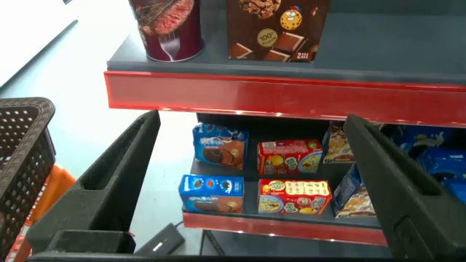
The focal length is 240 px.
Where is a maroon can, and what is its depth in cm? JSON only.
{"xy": [169, 17], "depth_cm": 21.4}
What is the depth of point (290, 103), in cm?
23.5
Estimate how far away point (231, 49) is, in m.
0.234
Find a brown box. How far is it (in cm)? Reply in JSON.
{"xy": [275, 26], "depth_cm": 21.1}
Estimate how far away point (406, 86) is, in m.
0.215
